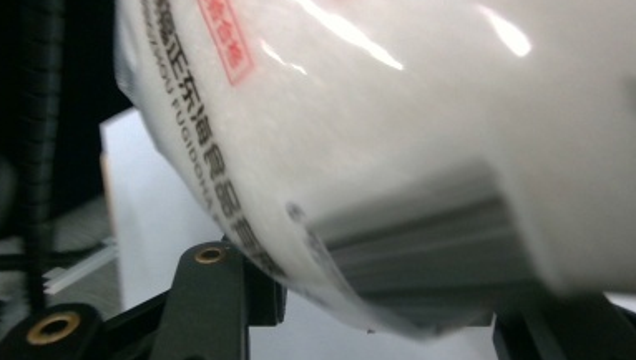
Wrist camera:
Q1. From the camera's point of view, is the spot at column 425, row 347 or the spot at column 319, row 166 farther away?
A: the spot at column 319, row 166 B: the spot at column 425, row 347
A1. B

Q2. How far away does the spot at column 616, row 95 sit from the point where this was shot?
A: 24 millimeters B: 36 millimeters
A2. B

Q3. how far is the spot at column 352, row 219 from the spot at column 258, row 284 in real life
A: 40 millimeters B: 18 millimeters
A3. A

